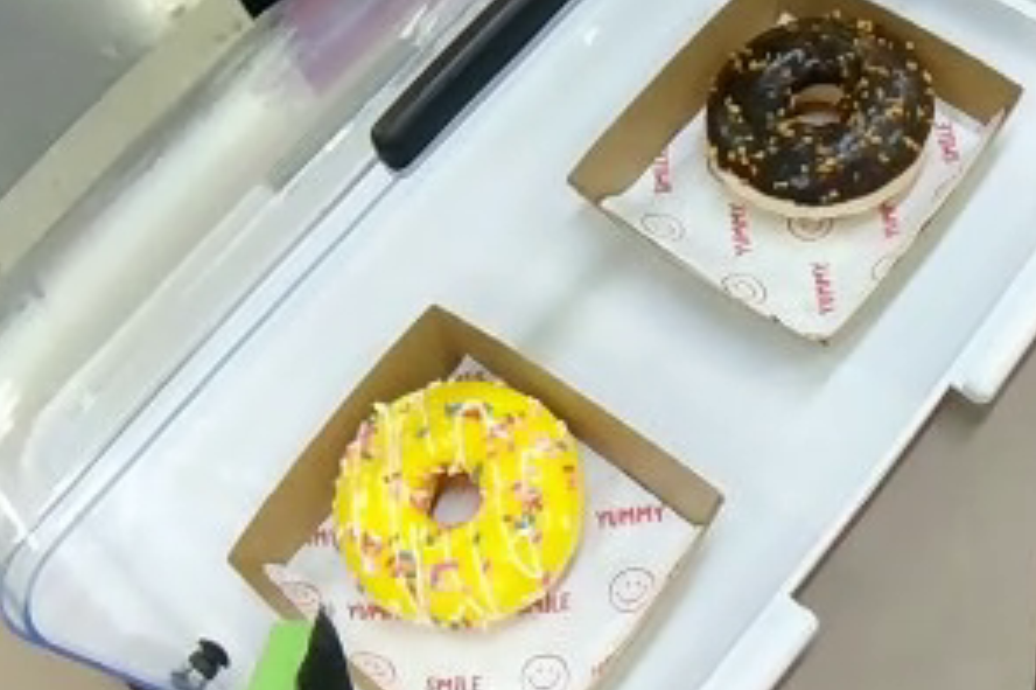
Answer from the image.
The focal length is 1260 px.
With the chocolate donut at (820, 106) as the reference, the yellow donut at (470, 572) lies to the left in the picture.
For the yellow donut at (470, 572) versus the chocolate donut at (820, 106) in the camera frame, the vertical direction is down.
